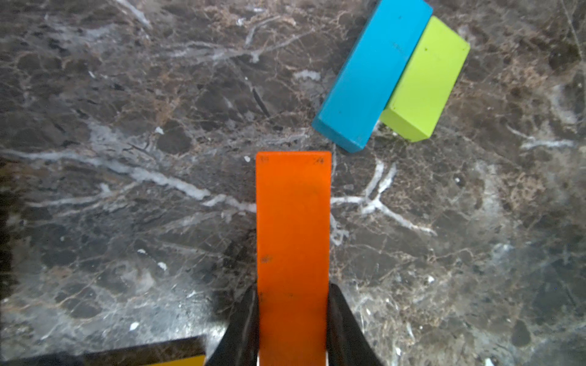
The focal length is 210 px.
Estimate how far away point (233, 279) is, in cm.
10.9
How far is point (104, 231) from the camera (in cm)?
10.0
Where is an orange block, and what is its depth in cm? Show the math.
Position in the image: (291, 174)
Endpoints: (257, 258), (328, 258)
Apparent span = 328 − 257 = 71 px
Real span ≈ 2.9 cm
Distance from the camera = focal length × real span ÷ apparent span = 210 × 2.9 ÷ 71 = 8.6 cm
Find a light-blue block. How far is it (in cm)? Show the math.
Position in the image: (346, 118)
Endpoints: (349, 56), (397, 82)
Apparent span = √((397 − 349)² + (82 − 56)²) = 55 px
Real span ≈ 3.0 cm
Distance from the camera = focal length × real span ÷ apparent span = 210 × 3.0 ÷ 55 = 11.5 cm
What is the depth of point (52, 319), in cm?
9.6
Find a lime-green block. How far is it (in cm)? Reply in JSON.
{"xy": [418, 101], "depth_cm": 11.6}
